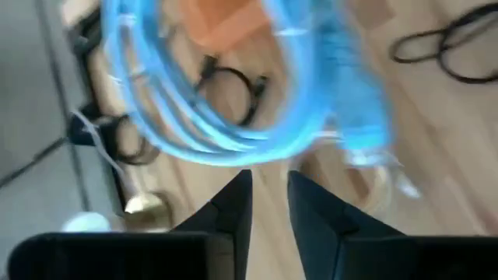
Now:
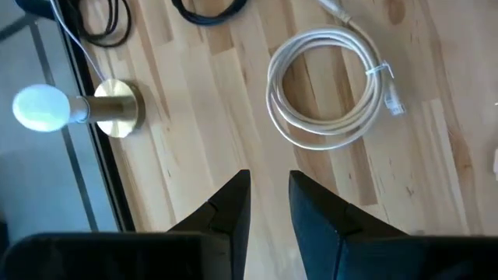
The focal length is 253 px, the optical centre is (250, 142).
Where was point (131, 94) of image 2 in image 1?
[160, 203]
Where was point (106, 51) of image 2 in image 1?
[138, 168]
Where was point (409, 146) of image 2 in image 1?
[437, 227]
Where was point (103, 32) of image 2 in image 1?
[135, 152]
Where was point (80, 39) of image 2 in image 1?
[116, 160]
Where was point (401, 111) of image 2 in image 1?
[417, 194]
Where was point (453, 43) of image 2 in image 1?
[445, 127]
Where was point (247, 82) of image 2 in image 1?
[265, 183]
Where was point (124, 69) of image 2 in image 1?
[154, 182]
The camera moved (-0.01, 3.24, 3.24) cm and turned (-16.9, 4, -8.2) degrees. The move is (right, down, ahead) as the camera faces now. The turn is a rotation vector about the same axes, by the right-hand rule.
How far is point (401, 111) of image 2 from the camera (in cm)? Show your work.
Match in image 1: (417, 194)
Lens distortion: small
With the camera's turn undone = (417, 194) rotated by (16.9, -4, 8.2) degrees = (385, 139)
Parallax in y = 139 - 111 = 28 px
Pixels from centre = 139 - 142 = -3 px
Depth = (focal length × move down - pixels from centre × move ahead) / parallax = (253 × 3.24 - (-3) × 3.24) / 28 = (819.72 - (-9.72)) / 28 = 829.44 / 28 = 29.6 cm
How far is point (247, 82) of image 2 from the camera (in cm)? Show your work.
Match in image 1: (265, 183)
Lens distortion: small
With the camera's turn undone = (265, 183) rotated by (16.9, -4, 8.2) degrees = (247, 108)
Parallax in y = 108 - 82 = 26 px
Pixels from centre = 108 - 142 = -34 px
Depth = (focal length × move down - pixels from centre × move ahead) / parallax = (253 × 3.24 - (-34) × 3.24) / 26 = (819.72 - (-110.16)) / 26 = 929.88 / 26 = 35.8 cm
